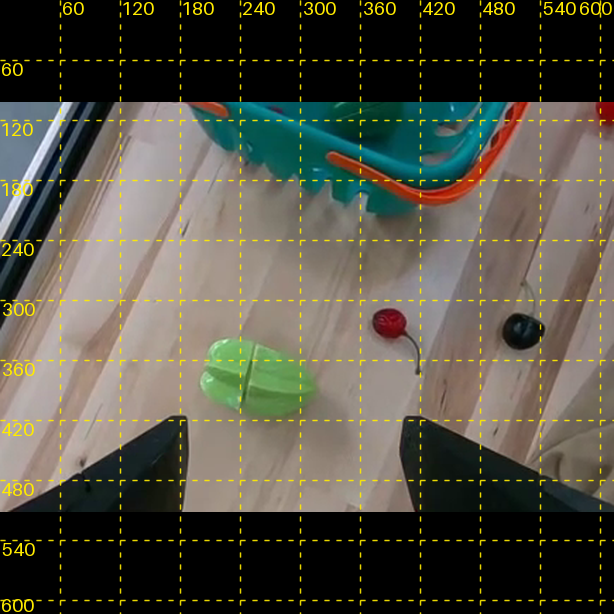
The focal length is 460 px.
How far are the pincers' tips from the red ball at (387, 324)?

~24.1 cm

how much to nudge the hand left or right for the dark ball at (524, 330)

17.2 cm to the right

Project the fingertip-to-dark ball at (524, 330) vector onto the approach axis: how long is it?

~20.9 cm

